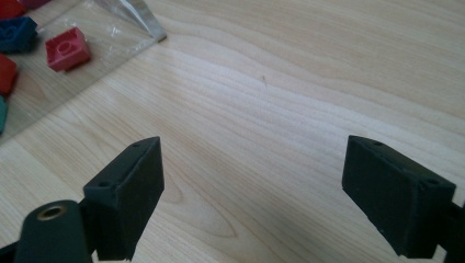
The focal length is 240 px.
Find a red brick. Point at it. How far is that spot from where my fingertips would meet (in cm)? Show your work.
Where the fingertips would meet: at (251, 145), depth ~ 11.2 cm
Red brick: at (67, 49), depth ~ 20.0 cm
Ahead = object depth - fingertip depth = 20.0 - 11.2 = 8.8 cm
Right of the fingertips ~ -14.8 cm
Down from the fingertips ~ -7.6 cm
Total distance = sqrt(ahead**2 + right**2 + down**2) = sqrt(8.8**2 + (-14.8)**2 + (-7.6)**2) = 18.8 cm
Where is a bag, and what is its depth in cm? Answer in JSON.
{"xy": [109, 45], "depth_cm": 21.4}
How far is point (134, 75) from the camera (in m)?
0.196
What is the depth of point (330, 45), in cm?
17.8
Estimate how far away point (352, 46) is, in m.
0.175
